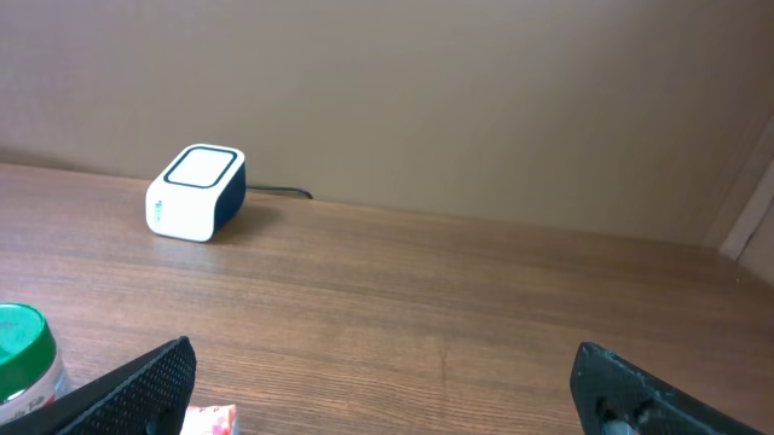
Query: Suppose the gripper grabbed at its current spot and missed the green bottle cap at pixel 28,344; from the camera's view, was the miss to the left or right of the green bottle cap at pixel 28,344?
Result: right
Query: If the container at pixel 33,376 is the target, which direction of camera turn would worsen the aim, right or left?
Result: right
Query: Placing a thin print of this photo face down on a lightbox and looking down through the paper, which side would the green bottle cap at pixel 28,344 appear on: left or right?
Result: right
